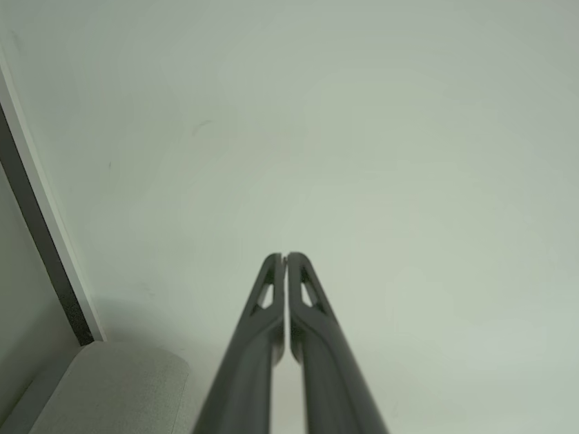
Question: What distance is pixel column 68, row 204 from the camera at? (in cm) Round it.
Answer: around 63 centimetres

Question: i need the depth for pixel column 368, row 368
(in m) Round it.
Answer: around 0.87 metres

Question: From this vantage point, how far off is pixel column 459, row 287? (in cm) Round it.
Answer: around 75 centimetres

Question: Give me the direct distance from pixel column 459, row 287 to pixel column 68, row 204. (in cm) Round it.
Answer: around 83 centimetres

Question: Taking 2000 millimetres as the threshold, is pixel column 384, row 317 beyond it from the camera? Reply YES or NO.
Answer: NO

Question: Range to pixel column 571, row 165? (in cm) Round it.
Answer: around 62 centimetres

